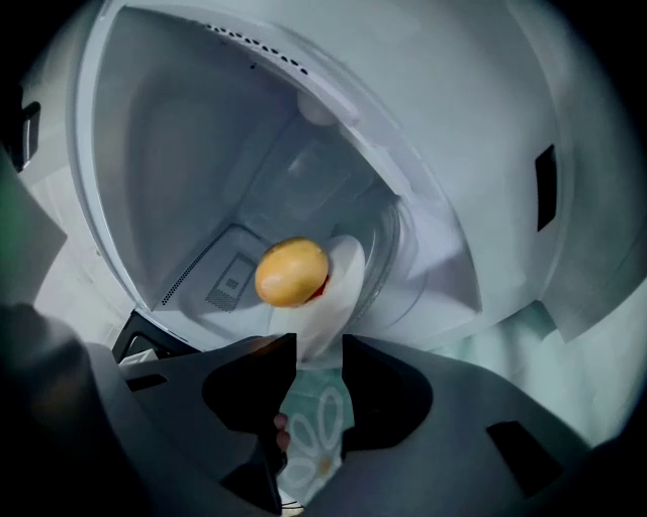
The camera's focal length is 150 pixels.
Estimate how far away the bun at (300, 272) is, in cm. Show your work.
Physical span ≈ 7.2 cm
Endpoints: (256, 272), (329, 272)
Span in the image = 329 - 256 = 73 px
Distance from the camera = focal length · physical span / span in the image = 150 · 7.2 / 73 = 14.8 cm
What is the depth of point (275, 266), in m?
0.142
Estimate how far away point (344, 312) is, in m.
0.120
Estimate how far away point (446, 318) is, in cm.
6.3
